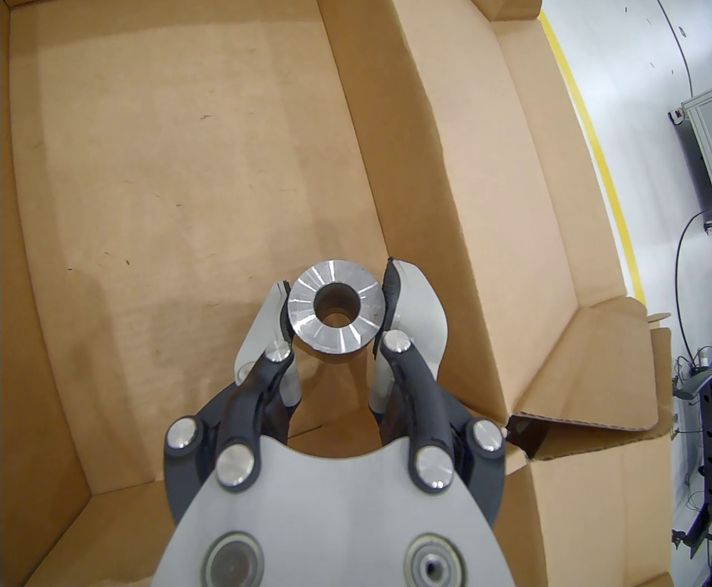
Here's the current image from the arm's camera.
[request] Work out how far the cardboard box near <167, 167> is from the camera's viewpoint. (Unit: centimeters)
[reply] 15.1 cm
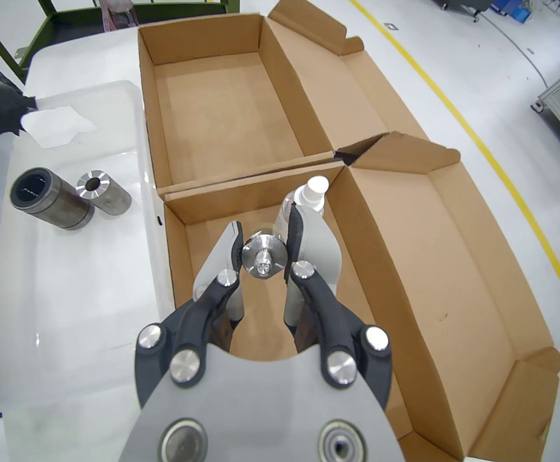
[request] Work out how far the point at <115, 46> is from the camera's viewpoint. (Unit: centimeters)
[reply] 39.0 cm
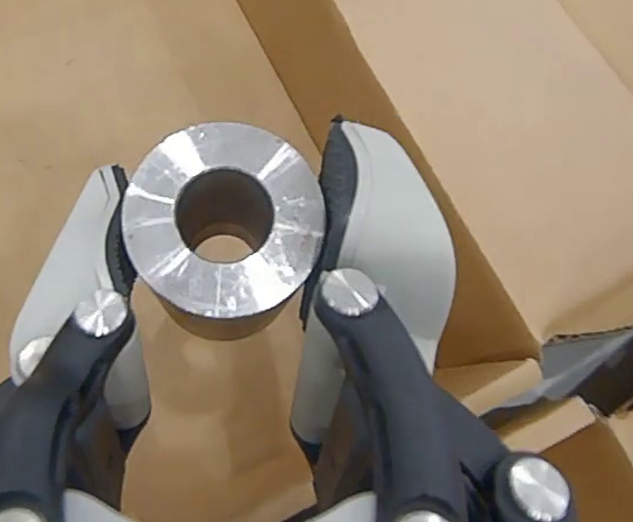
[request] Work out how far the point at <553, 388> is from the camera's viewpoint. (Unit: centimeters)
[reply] 18.4 cm
